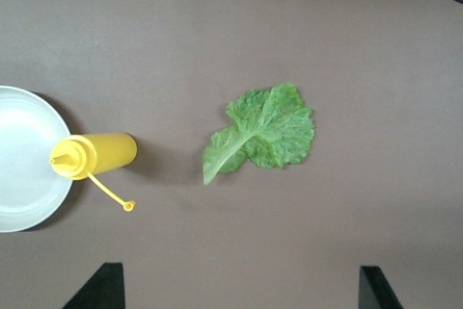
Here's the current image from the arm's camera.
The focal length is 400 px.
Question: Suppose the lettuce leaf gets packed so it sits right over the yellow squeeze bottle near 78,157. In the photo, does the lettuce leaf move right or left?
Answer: left

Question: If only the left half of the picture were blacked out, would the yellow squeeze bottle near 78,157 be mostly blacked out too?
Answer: yes

